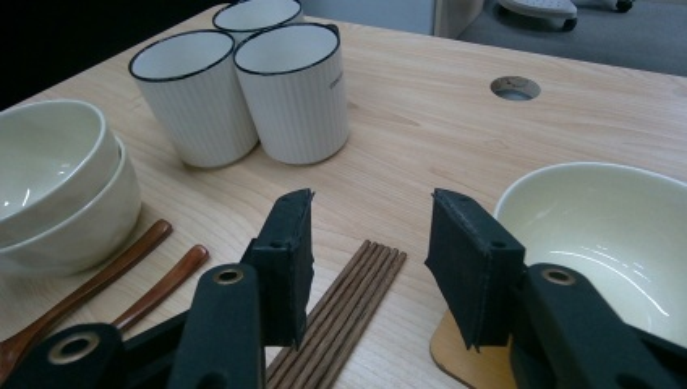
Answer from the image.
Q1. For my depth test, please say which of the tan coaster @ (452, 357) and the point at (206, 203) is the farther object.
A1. The farther one is the point at (206, 203).

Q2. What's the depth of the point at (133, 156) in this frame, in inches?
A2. Around 14.1 inches.

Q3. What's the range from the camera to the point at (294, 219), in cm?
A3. The point at (294, 219) sits about 8.5 centimeters away.

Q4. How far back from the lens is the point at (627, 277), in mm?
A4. 203 millimeters, roughly.

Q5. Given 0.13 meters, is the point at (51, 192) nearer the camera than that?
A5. no

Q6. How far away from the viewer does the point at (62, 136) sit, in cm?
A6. Close to 27.1 centimeters.

